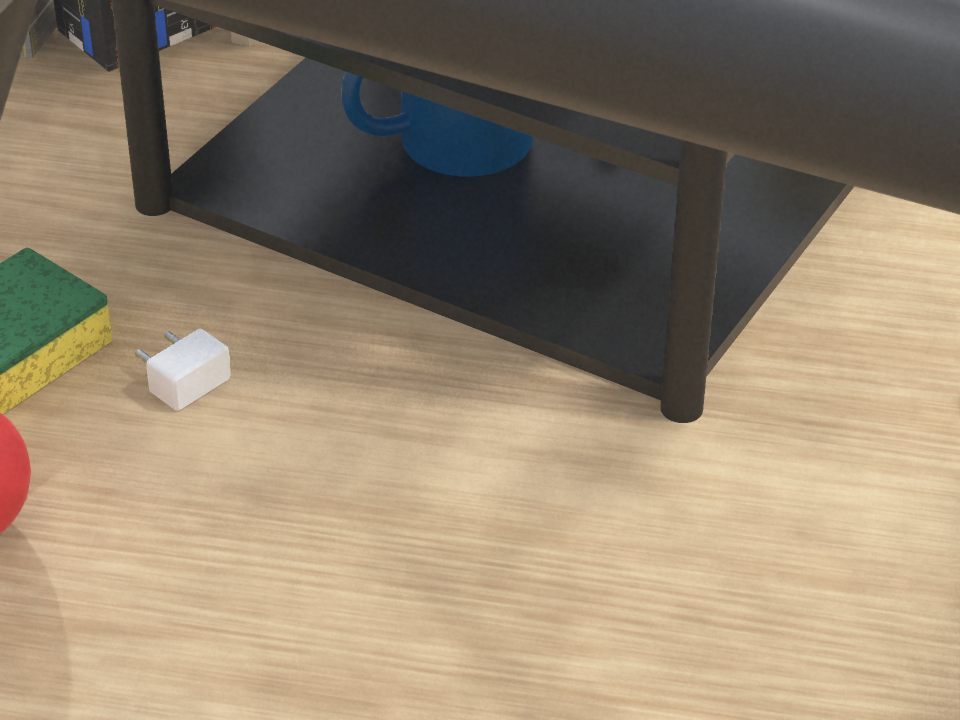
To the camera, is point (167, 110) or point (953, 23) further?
point (167, 110)

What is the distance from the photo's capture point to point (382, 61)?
3.658 feet

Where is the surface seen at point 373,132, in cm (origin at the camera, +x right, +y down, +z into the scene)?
(-5.8, -12.4, 125.8)

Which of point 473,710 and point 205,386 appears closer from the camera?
point 473,710

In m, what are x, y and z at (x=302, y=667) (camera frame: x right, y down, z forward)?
(-0.078, 0.134, 1.013)

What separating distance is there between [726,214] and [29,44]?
1.402ft

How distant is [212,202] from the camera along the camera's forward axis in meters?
1.247

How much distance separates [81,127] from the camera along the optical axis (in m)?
1.315

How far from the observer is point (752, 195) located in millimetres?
1255

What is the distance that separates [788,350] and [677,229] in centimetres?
14.2

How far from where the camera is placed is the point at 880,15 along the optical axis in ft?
2.103

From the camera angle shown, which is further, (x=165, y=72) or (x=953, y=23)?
(x=165, y=72)

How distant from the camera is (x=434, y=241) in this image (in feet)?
4.011

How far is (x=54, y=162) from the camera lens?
50.79 inches

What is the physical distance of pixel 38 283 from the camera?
1162 mm

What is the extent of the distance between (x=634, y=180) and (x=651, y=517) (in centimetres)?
24.9

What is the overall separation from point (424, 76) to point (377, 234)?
0.142m

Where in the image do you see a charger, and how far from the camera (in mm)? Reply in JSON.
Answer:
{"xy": [186, 368], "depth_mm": 1127}
